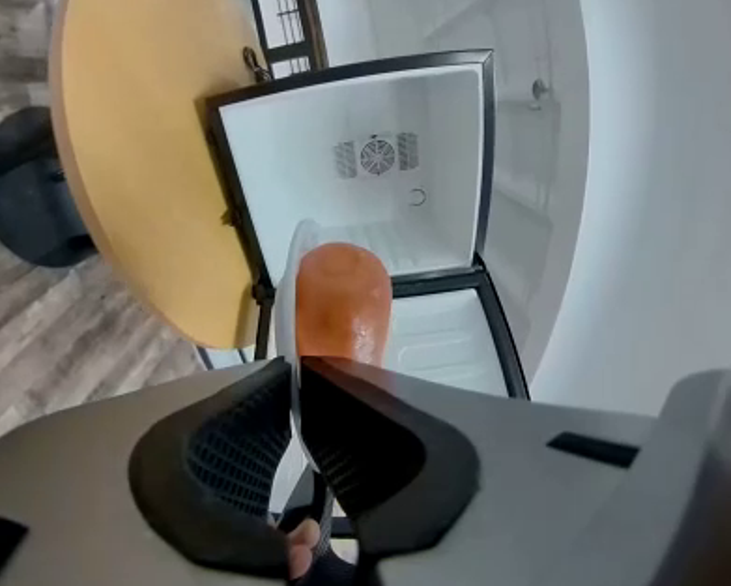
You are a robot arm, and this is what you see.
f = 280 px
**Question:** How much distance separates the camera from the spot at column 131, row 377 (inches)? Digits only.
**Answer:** 37.6

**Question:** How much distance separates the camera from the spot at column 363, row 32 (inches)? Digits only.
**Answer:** 111.6

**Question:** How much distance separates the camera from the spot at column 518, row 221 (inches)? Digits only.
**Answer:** 123.9

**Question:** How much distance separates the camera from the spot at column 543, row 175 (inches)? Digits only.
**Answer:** 105.1

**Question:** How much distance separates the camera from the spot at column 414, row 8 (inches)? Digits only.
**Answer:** 104.9

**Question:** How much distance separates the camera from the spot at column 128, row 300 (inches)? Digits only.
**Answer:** 37.0

